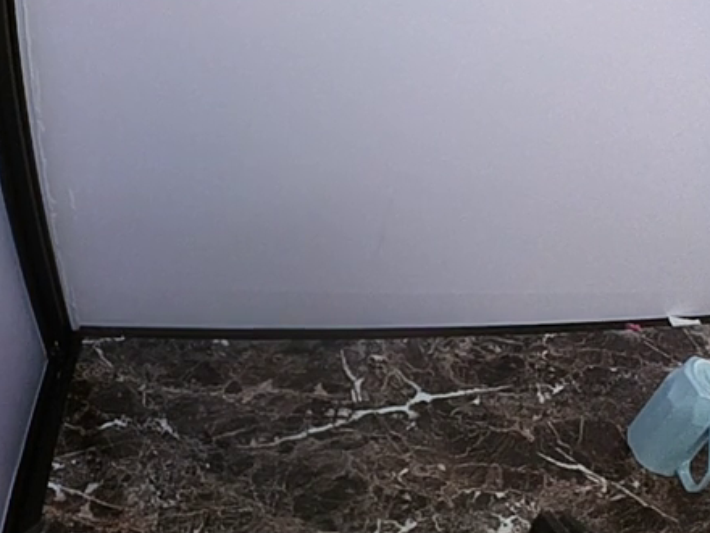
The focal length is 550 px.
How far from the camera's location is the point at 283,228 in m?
0.547

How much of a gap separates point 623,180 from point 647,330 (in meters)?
0.233

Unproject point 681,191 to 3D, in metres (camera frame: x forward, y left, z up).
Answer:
(0.608, -0.410, 0.091)

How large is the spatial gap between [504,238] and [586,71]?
7.96 inches

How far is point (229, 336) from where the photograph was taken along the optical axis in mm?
580

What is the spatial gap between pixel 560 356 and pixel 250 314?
0.366 m

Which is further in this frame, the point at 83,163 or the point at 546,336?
the point at 546,336

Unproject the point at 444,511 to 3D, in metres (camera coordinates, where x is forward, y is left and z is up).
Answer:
(0.448, -0.082, -0.211)

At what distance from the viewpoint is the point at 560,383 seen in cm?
59.1

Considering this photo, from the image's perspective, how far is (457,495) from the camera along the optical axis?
0.463m

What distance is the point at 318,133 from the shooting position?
494 millimetres

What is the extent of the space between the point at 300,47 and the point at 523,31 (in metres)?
0.204

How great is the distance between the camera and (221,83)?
0.449 m

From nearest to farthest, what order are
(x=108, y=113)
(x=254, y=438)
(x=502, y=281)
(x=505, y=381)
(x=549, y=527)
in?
(x=549, y=527)
(x=108, y=113)
(x=254, y=438)
(x=505, y=381)
(x=502, y=281)

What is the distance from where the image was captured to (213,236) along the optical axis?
538 mm

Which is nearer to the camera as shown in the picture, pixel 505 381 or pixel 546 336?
pixel 505 381

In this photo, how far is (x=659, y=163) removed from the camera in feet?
1.897

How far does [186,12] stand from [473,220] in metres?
0.352

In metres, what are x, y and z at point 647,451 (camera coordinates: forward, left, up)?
(0.499, -0.306, -0.188)

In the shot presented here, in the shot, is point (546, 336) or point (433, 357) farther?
point (546, 336)

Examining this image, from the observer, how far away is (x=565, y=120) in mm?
525

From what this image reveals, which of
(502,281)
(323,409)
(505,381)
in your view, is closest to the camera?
(323,409)

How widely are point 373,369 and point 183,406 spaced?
199mm
